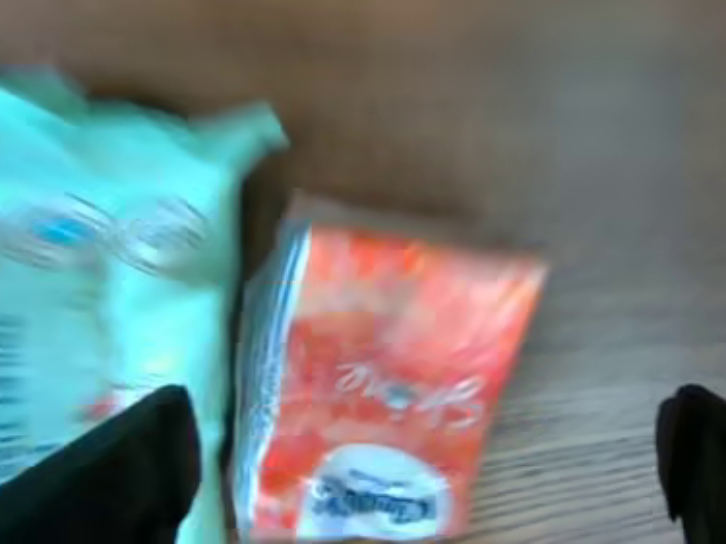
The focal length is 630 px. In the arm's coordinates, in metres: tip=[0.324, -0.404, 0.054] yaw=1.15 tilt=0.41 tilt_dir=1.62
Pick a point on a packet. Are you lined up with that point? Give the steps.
Packet: at (386, 320)
Spot straight below the gripper: (374, 326)
Error right in the image ~ 0.002 m
Error up in the image ~ 0.001 m
Image right, in the arm's axes = (cos(yaw), sin(yaw)) = (cos(1.15), sin(1.15)) = (0.408, 0.913)
Image up, in the arm's axes = (-sin(yaw), cos(yaw)) = (-0.913, 0.408)
Move = error right * image right + error up * image up = 0.002 * (0.408, 0.913) + 0.001 * (-0.913, 0.408) = (0.000, 0.002) m
Goal = tip + move = (0.324, -0.404) + (0.000, 0.002) = (0.324, -0.402) m
Length of the move = sqrt(0.000**2 + 0.002**2) = 0.002 m
Lined up (within 0.02 m)? 0.002 < 0.02, so yes
